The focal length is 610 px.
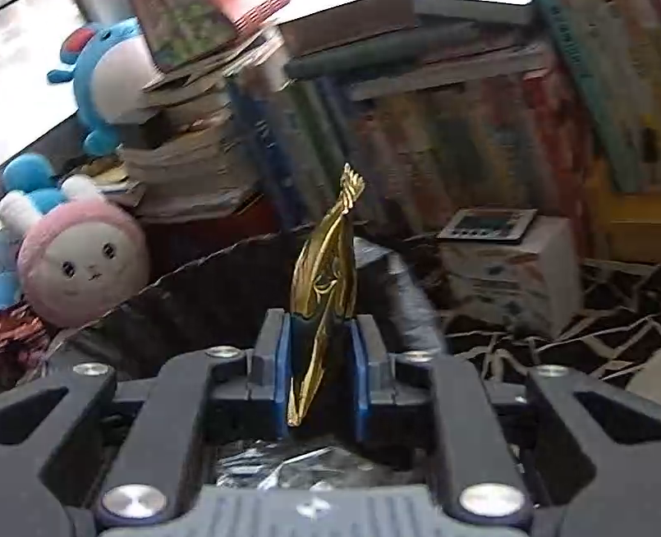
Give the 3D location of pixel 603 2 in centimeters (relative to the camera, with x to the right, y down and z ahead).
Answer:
(21.9, -20.4, 41.7)

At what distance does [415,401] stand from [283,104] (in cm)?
53.3

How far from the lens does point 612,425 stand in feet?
0.262

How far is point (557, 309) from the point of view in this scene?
1.665ft

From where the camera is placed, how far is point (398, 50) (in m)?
0.508

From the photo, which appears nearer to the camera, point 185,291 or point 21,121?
point 185,291

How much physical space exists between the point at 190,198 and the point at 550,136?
0.411 metres

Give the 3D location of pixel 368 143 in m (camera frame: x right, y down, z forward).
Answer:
(0.037, -0.123, 0.593)

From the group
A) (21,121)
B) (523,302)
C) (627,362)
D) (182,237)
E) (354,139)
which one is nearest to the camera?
(627,362)

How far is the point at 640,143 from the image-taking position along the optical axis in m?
0.467

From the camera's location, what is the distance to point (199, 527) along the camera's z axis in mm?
57

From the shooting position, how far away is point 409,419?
0.308 feet

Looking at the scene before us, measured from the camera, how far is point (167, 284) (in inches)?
15.55

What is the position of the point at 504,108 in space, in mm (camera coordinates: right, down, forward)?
(149, -133, 495)

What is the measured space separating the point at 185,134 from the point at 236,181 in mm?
84

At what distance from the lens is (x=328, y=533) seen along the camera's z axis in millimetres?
57

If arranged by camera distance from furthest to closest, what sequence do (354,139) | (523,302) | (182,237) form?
(182,237) → (354,139) → (523,302)

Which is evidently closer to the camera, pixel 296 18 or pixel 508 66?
pixel 508 66

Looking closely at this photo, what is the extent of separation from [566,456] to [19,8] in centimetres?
97.2

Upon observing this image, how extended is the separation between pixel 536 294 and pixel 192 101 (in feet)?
1.366

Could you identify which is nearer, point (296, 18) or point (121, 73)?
point (296, 18)

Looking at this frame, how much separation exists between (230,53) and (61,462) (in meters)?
0.612

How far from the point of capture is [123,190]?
0.728m
